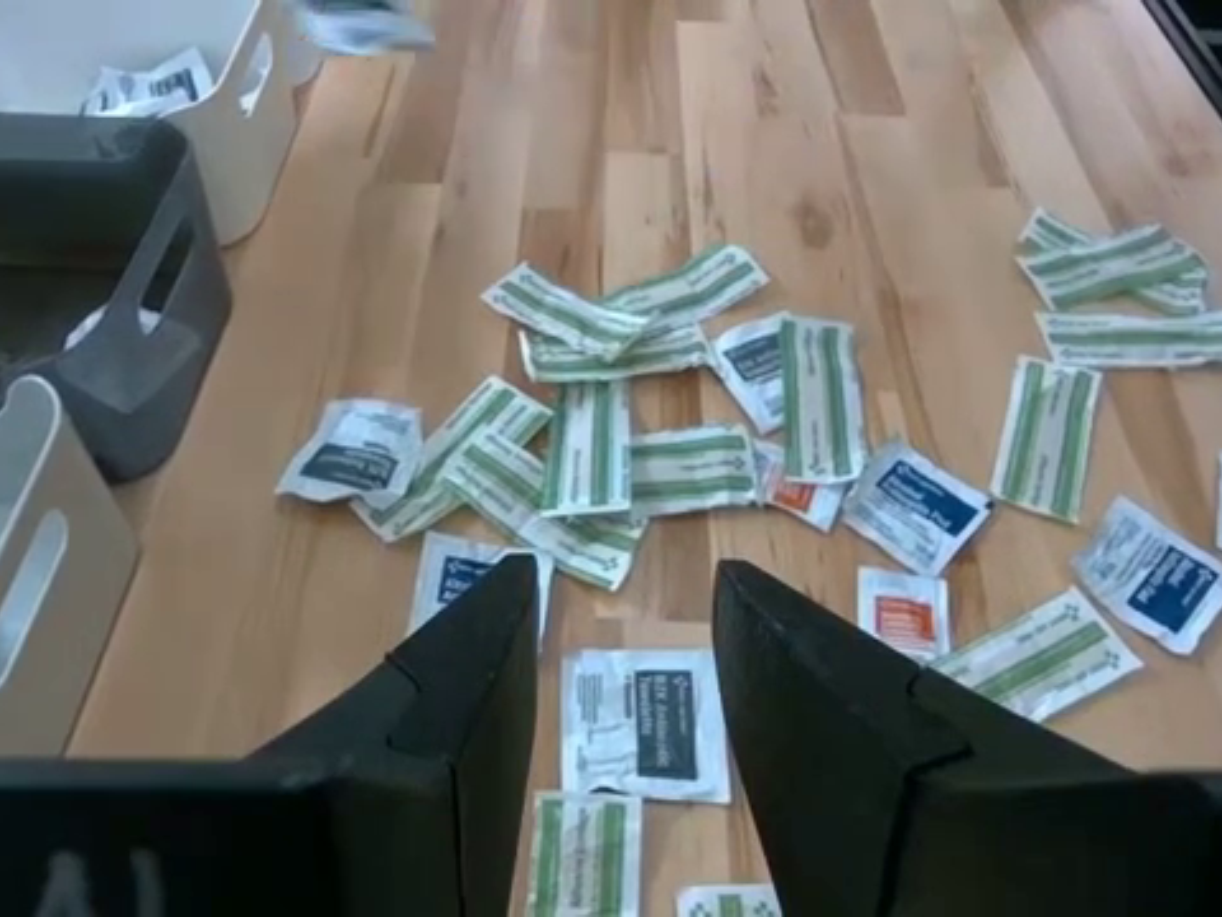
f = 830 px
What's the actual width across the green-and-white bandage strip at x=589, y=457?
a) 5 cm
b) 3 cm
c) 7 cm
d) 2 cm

b

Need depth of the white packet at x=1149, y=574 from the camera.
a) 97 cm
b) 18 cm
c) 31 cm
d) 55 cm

c

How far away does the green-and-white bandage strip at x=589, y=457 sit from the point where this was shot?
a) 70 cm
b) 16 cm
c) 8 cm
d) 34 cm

d

